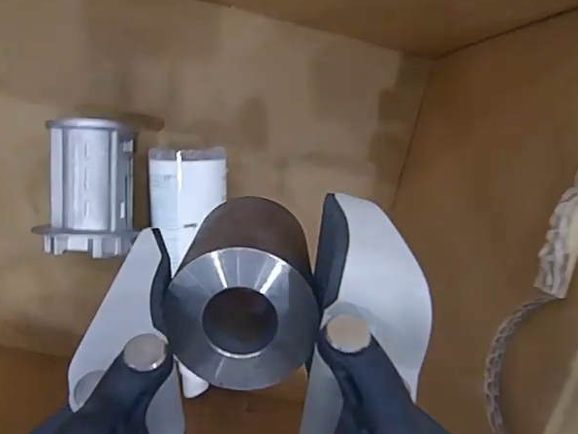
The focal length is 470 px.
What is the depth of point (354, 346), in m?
0.09
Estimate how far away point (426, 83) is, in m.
0.27
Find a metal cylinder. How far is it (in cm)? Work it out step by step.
Position in the image: (90, 152)
Edge pixels: (83, 250), (94, 119)
Span in pixels = √((94 - 83)² + (250 - 119)²) = 131 px
Physical span ≈ 6.2 cm
Distance from the camera = focal length × physical span / span in pixels = 470 × 6.2 / 131 = 22.2 cm
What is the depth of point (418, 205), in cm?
25.0
